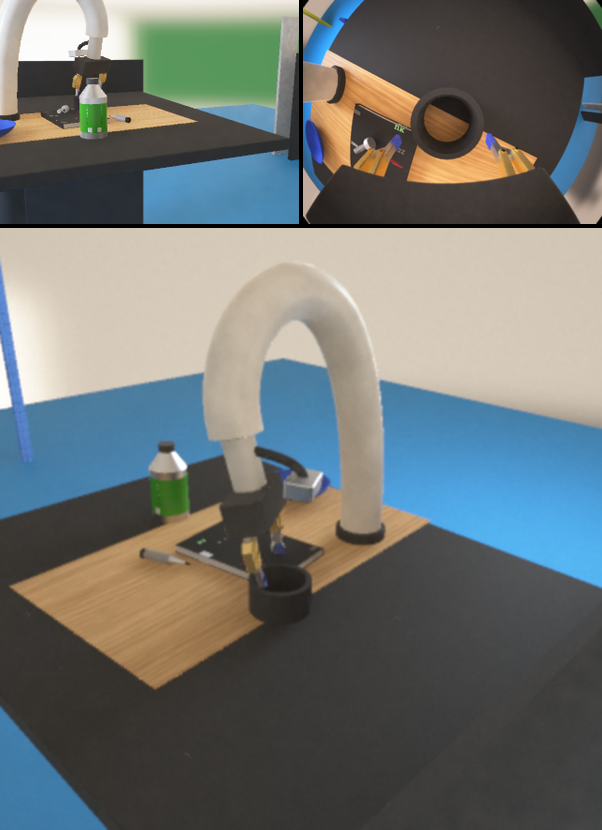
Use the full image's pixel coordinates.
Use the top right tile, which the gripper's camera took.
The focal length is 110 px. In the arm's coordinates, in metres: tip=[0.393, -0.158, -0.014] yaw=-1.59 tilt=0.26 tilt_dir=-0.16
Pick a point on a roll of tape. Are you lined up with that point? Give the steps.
Roll of tape: pixel (449, 146)
Spot straight below the gripper: (443, 128)
Error right in the image ≈ 0.009 m
Error up in the image ≈ -0.025 m
Image right, in the arm's axes = (cos(yaw), sin(yaw)) = (cos(-1.59), sin(-1.59)) = (-0.019, -1.000)
Image up, in the arm's axes = (-sin(yaw), cos(yaw)) = (1.000, -0.019)
Move = error right × image right + error up × image up = 0.009 × (-0.019, -1.000) + (-0.025) × (1.000, -0.019) = (-0.025, -0.009) m
New position = tip + move = (0.393, -0.158) + (-0.025, -0.009) = (0.368, -0.167) m
Distance to move = √((-0.025)² + (-0.009)²) = 0.027 m
Lined up (within 0.02 m)? 0.027 ≥ 0.02, so no
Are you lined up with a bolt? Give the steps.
Bolt: pixel (367, 144)
Spot straight below the gripper: (443, 128)
Error right in the image ≈ -0.127 m
Error up in the image ≈ -0.020 m
Image right, in the arm's axes = (cos(yaw), sin(yaw)) = (cos(-1.59), sin(-1.59)) = (-0.019, -1.000)
Image up, in the arm's axes = (-sin(yaw), cos(yaw)) = (1.000, -0.019)
Move = error right × image right + error up × image up = -0.127 × (-0.019, -1.000) + (-0.020) × (1.000, -0.019) = (-0.018, 0.127) m
New position = tip + move = (0.393, -0.158) + (-0.018, 0.127) = (0.375, -0.031) m
Distance to move = √((-0.018)² + 0.127²) = 0.128 m
Lined up (within 0.02 m)? 0.128 ≥ 0.02, so no
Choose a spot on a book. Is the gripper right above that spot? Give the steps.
Book: pixel (381, 137)
Spot straight below the gripper: (443, 128)
Error right in the image ≈ -0.109 m
Error up in the image ≈ -0.015 m
Image right, in the arm's axes = (cos(yaw), sin(yaw)) = (cos(-1.59), sin(-1.59)) = (-0.019, -1.000)
Image up, in the arm's axes = (-sin(yaw), cos(yaw)) = (1.000, -0.019)
Move = error right × image right + error up × image up = -0.109 × (-0.019, -1.000) + (-0.015) × (1.000, -0.019) = (-0.013, 0.109) m
New position = tip + move = (0.393, -0.158) + (-0.013, 0.109) = (0.380, -0.049) m
Distance to move = √((-0.013)² + 0.109²) = 0.110 m
Lined up (within 0.02 m)? 0.110 ≥ 0.02, so no
